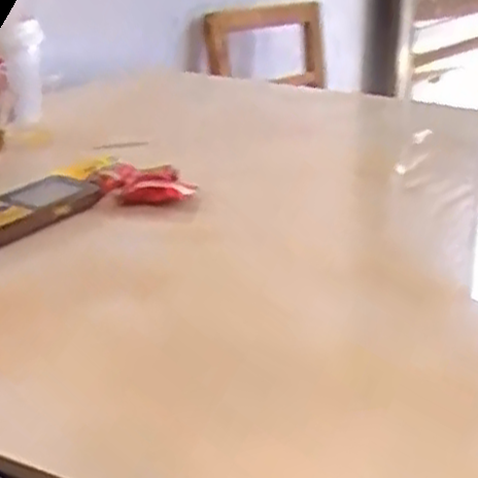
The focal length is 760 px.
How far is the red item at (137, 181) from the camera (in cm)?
69.7
